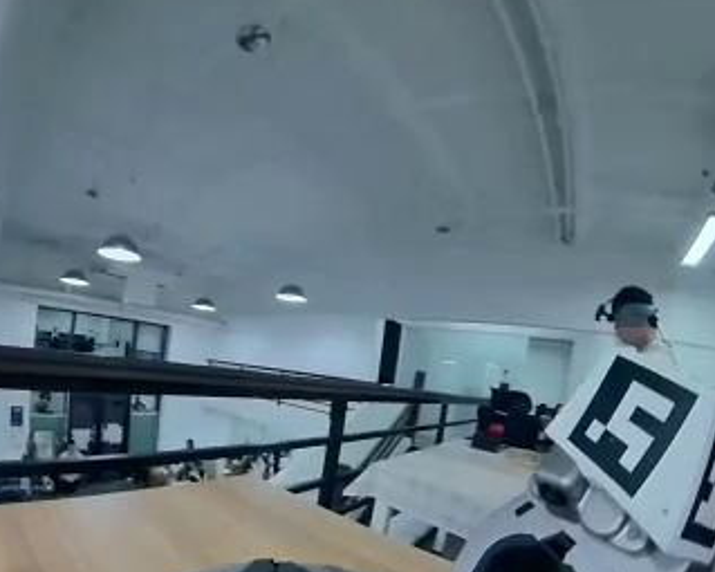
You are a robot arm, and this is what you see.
> In the actual world, the surface at (21, 445) is how far from the surface at (397, 189) (meters)?
Close to 7.54 m.
> distance camera the surface at (21, 445)
[meters]
It's roughly 3.71 m from the lens.
> Report the depth value at the surface at (218, 420). [meters]
I'd estimate 6.25 m.
> How much depth separates the surface at (218, 501) from the surface at (193, 117) (meters)?
Roughly 2.60 m farther from the camera.
> need distance the surface at (218, 501) to the surface at (218, 420)
[meters]
My estimate is 6.70 m.
